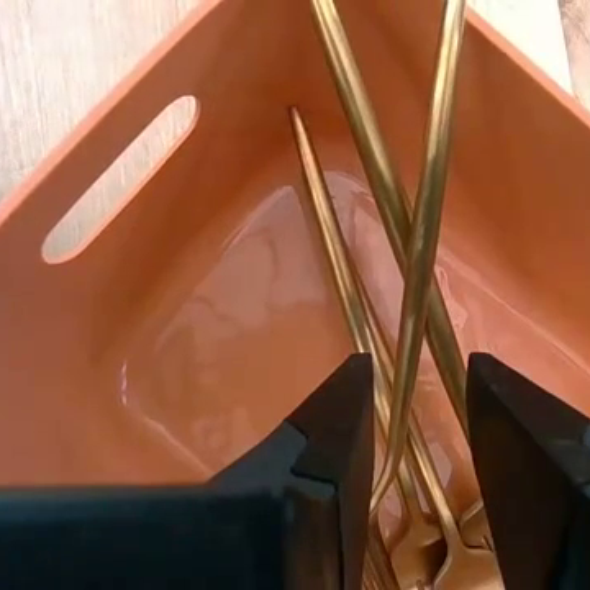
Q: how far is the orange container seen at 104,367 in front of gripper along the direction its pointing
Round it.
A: approx. 5 cm
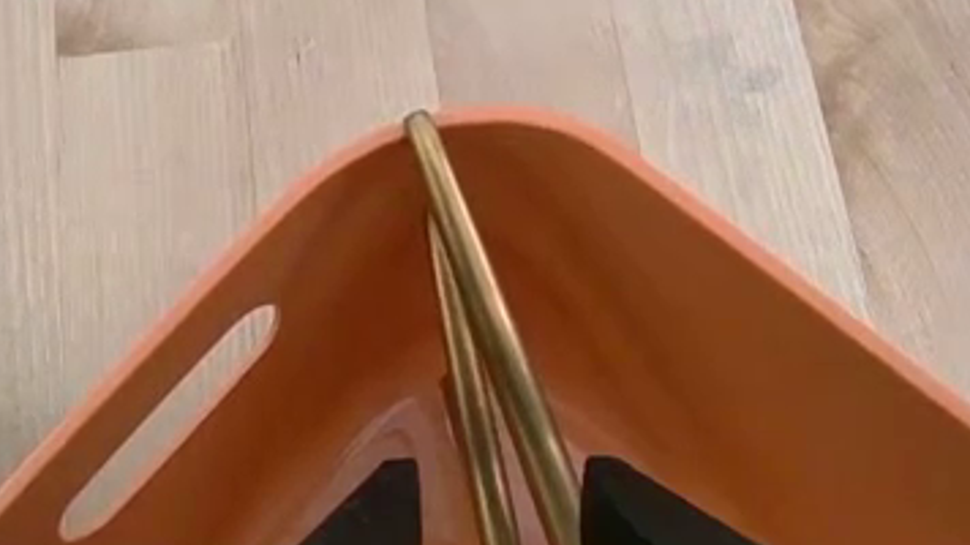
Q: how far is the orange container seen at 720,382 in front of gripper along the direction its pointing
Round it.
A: approx. 4 cm
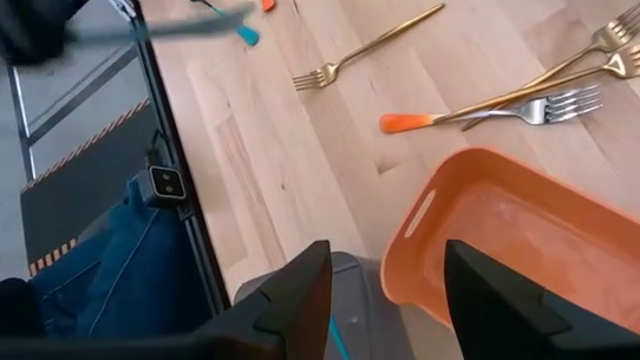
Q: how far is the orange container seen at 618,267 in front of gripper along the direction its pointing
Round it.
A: approx. 18 cm
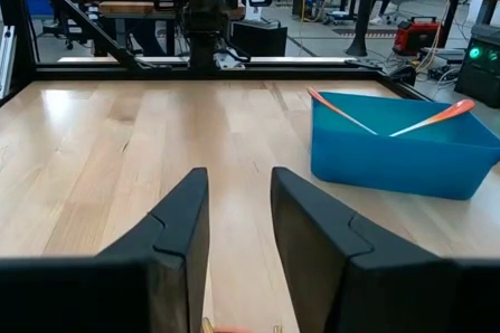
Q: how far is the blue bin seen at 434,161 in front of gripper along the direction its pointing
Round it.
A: approx. 24 cm
